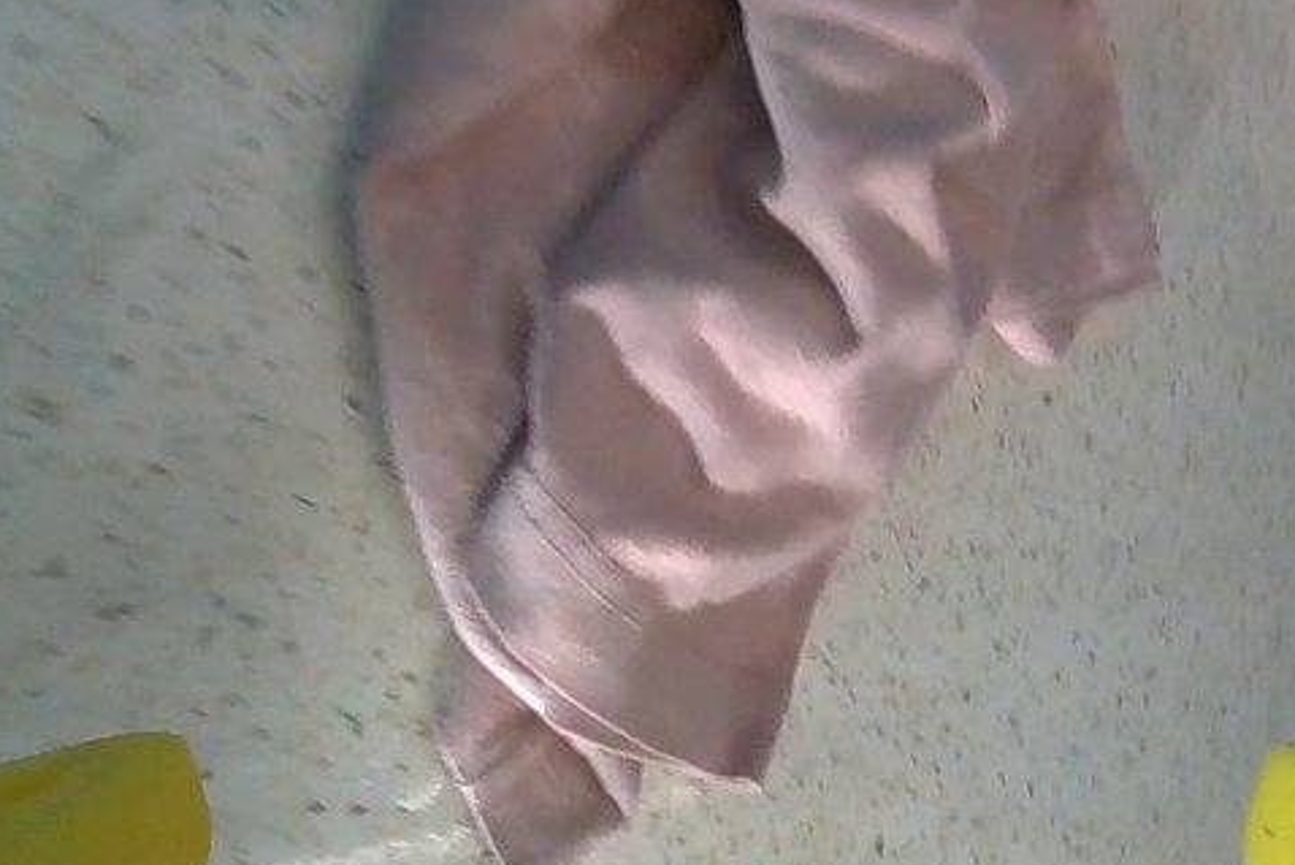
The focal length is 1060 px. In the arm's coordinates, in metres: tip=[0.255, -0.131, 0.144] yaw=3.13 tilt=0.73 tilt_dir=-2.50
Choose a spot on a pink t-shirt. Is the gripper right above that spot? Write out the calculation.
Pink t-shirt: pixel (735, 299)
Where the gripper would land: (326, 551)
Error right in the picture ≈ 0.063 m
Error up in the picture ≈ 0.048 m
Picture right, in the arm's axes = (cos(yaw), sin(yaw)) = (cos(3.13), sin(3.13)) = (-1.000, 0.012)
Picture up, in the arm's axes = (-sin(yaw), cos(yaw)) = (-0.012, -1.000)
Move = error right · picture right + error up · picture up = 0.063 · (-1.000, 0.012) + 0.048 · (-0.012, -1.000) = (-0.064, -0.047) m
Goal = tip + move = (0.255, -0.131) + (-0.064, -0.047) = (0.191, -0.178) m
Distance to move = √((-0.064)² + (-0.047)²) = 0.079 m
Lined up (within 0.02 m)? 0.079 ≥ 0.02, so no
